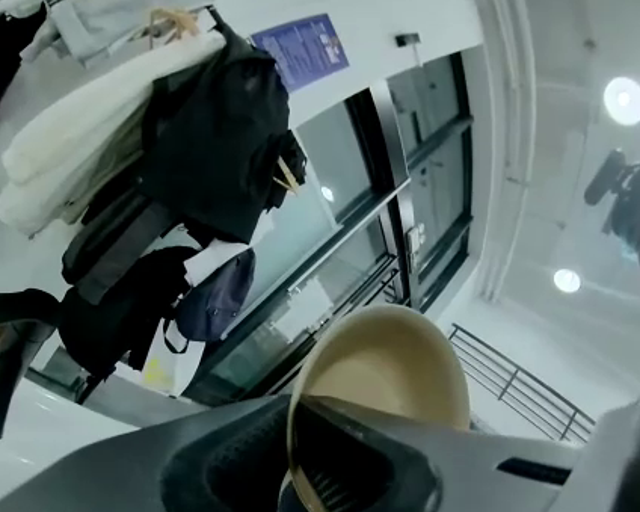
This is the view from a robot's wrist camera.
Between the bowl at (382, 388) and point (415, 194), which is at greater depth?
Point (415, 194)
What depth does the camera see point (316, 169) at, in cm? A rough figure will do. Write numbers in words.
One hundred sixty-four centimetres
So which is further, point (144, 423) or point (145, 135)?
Point (144, 423)
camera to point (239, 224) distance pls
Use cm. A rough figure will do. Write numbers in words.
Fifty-seven centimetres
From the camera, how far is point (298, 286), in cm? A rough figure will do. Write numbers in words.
One hundred seventy-three centimetres
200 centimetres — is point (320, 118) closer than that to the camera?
Yes
